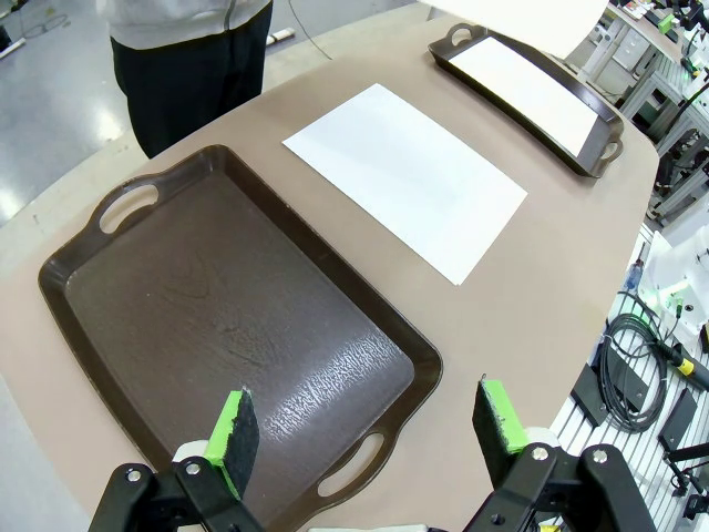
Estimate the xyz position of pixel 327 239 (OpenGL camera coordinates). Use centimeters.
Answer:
(-3.0, 3.6, -47.0)

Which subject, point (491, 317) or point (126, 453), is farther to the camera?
point (491, 317)

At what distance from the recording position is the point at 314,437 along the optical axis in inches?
14.55

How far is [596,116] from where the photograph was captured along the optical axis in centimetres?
70.4

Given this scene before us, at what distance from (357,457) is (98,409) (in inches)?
10.82

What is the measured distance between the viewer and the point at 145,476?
82 millimetres

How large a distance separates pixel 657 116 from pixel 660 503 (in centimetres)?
262.1

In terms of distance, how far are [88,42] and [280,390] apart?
2.696 m

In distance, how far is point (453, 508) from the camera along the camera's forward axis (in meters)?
0.361

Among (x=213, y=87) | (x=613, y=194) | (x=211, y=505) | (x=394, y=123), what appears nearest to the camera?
(x=211, y=505)

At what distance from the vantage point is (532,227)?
0.539 metres

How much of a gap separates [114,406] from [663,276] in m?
0.991

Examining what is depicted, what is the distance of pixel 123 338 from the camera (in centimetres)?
37.3

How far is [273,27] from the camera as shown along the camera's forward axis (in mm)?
1943

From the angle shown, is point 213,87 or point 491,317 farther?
point 213,87

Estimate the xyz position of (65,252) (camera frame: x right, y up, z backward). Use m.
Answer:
(-0.334, 0.022, -0.382)

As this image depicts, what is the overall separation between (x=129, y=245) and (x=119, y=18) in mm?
352

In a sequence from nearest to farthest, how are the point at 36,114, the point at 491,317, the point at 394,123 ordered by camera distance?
the point at 491,317, the point at 394,123, the point at 36,114

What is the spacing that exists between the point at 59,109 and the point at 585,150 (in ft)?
7.468

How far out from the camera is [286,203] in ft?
1.478

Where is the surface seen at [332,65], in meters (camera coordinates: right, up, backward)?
(-0.034, 0.344, -0.613)

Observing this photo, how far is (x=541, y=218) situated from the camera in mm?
550

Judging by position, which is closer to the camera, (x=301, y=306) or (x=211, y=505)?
(x=211, y=505)
